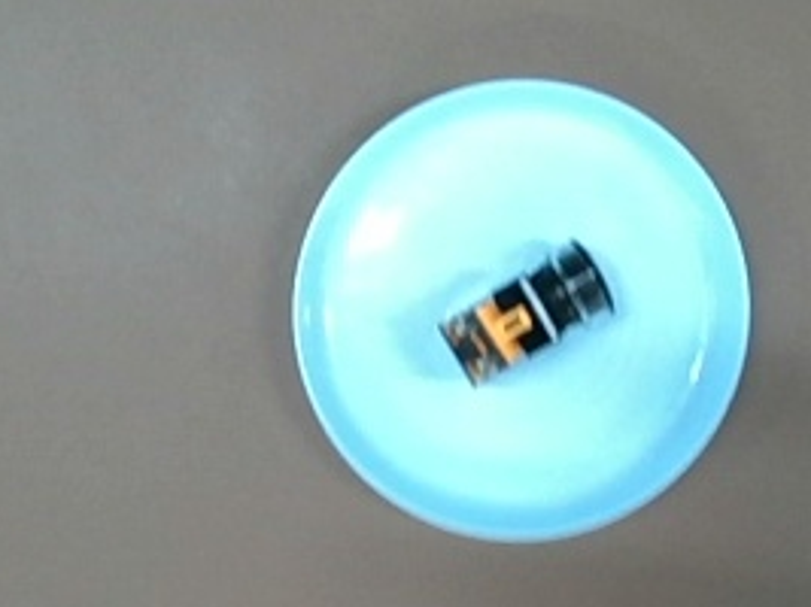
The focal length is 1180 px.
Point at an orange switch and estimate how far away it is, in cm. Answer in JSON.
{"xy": [526, 314], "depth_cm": 46.2}
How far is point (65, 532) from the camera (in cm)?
51.1
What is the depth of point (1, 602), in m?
0.515
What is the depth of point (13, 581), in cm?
51.4
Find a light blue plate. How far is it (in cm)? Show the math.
Pixel: (384, 386)
Opposite edges: (522, 80), (522, 541)
Span in the image = 541 - 80 = 461 px
Actual span ≈ 18.8 cm
Depth = focal length · actual span / span in the image = 1180 · 18.8 / 461 = 48.1 cm
